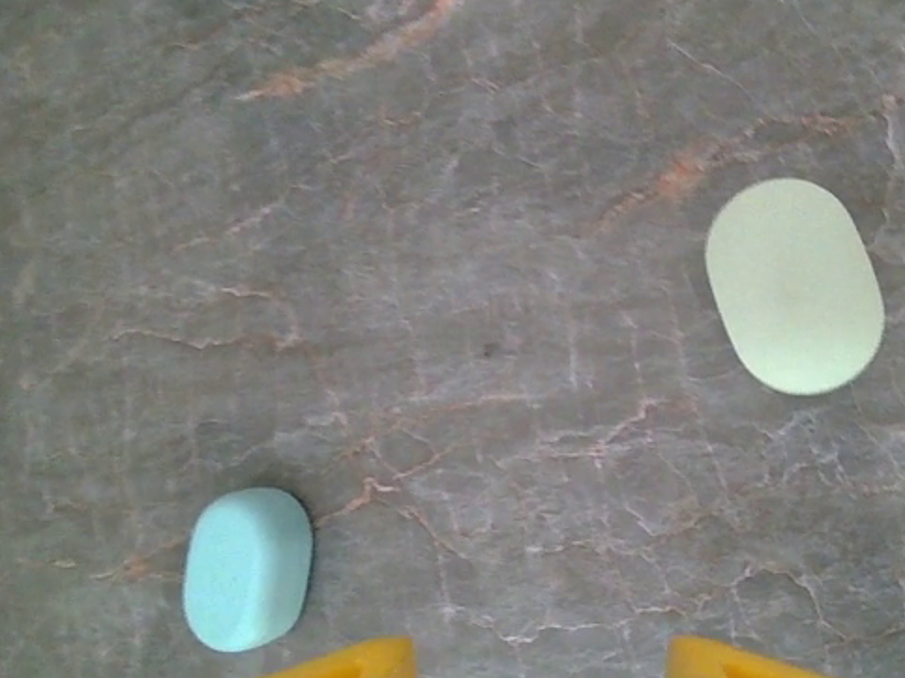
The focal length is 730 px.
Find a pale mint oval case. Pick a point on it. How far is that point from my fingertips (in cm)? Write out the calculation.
Where the fingertips would meet: at (542, 672), depth: about 9.3 cm
Pale mint oval case: at (246, 575), depth: about 25.5 cm
Forward = object depth - fingertip depth = 25.5 - 9.3 = 16.2 cm
Right of the fingertips: about -10.3 cm
Down from the fingertips: about 2.7 cm
Straight-line distance = sqrt(forward^2 + right^2 + down^2) = sqrt(16.2^2 + (-10.3)^2 + 2.7^2) = 19.4 cm
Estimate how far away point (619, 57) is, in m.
0.239
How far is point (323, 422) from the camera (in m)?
0.277
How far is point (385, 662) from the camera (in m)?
0.082
